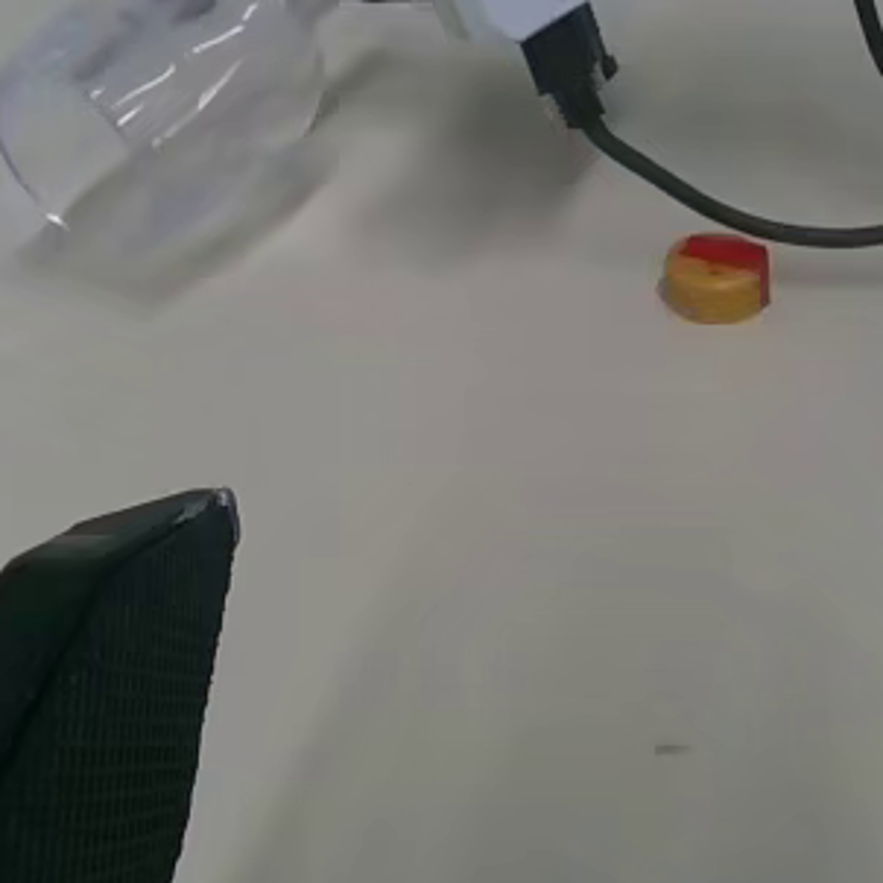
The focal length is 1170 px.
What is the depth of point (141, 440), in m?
0.291
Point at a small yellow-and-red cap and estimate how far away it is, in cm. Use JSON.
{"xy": [717, 276], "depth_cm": 31.4}
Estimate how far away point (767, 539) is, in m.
0.259
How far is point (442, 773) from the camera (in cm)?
21.7
